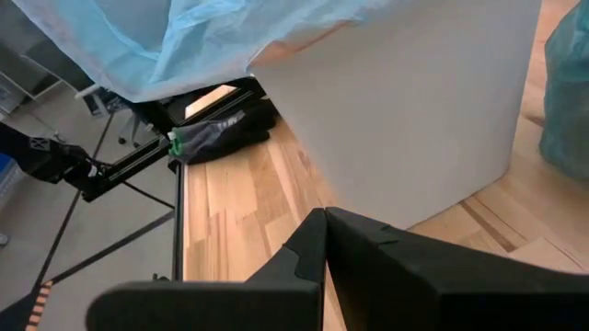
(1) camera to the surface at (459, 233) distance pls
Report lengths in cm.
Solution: 30.5 cm or so.
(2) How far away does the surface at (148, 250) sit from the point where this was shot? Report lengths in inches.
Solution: Somewhere near 72.6 in.
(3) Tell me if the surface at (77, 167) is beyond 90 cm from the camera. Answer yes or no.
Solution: no
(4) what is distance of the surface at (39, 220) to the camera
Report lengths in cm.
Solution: Its depth is about 284.4 cm.
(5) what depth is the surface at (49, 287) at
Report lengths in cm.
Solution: Depth: 205.3 cm.
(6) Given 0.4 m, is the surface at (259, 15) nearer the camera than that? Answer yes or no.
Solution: yes
